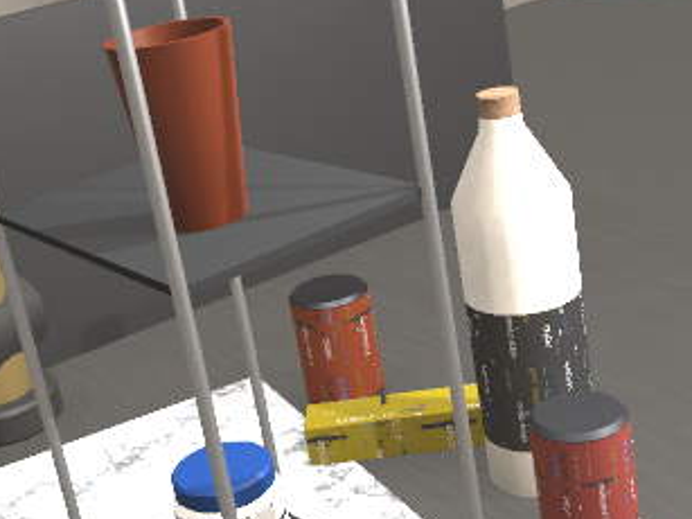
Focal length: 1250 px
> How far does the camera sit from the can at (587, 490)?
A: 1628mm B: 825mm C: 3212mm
B
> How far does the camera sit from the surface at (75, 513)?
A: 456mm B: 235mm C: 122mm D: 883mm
D
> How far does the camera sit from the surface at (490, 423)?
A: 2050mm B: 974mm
B
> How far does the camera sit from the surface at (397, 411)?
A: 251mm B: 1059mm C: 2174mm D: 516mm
B
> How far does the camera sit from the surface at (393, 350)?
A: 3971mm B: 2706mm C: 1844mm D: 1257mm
D
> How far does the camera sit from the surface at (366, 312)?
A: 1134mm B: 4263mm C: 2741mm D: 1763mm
A
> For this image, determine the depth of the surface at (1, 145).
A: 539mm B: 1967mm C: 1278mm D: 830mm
C
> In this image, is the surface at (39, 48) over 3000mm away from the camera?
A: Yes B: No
B
